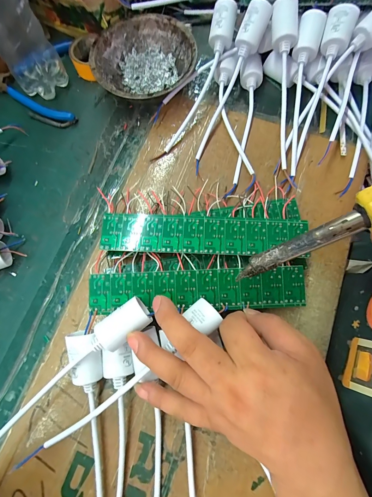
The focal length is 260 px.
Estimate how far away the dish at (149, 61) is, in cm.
33.1
